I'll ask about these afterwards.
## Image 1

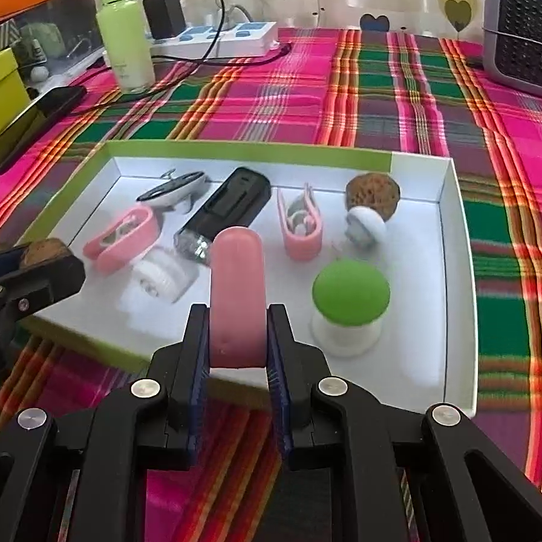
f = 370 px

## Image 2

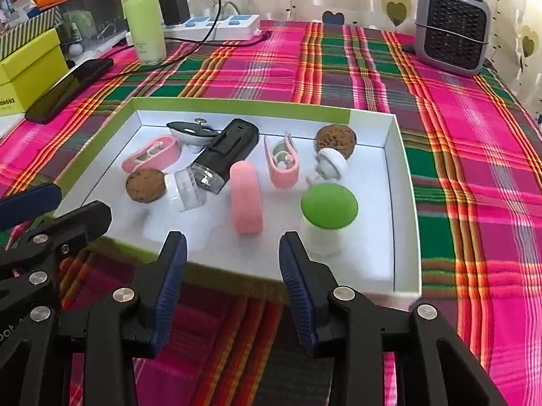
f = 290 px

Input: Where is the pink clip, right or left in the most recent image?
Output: Left.
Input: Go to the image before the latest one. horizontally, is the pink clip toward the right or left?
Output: Left.
